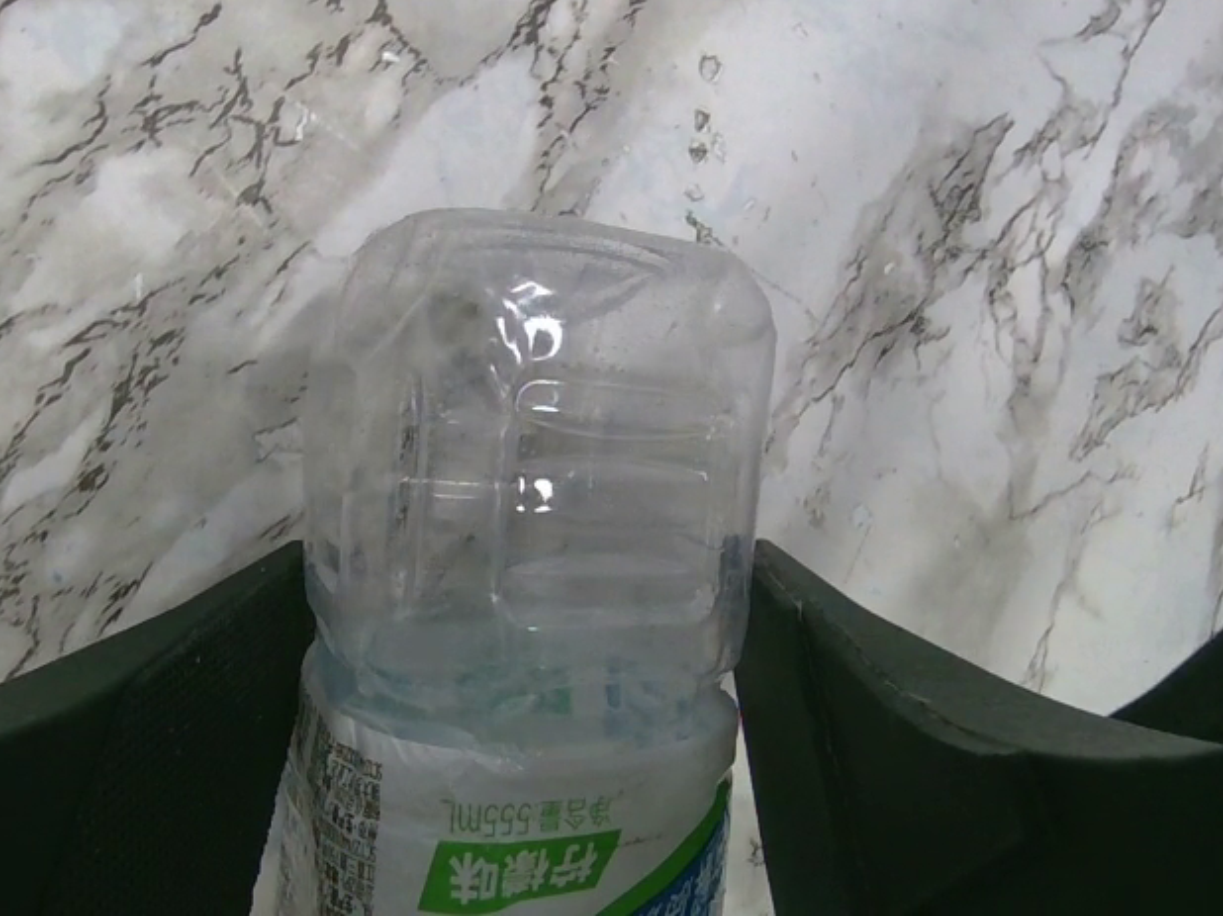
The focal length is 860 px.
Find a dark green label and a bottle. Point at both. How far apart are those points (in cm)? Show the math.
Dark green label: pixel (487, 877), depth: about 10.3 cm
Bottle: pixel (545, 363), depth: about 12.7 cm
Difference in the image plane: about 6.5 cm
Depth difference = 12.7 - 10.3 = 2.4 cm
Straight-line distance = sqrt(difference in the image plane^2 + depth difference^2) = sqrt(6.5^2 + 2.4^2) = 6.9 cm
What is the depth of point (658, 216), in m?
0.185
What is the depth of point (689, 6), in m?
0.185
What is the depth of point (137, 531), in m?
0.143
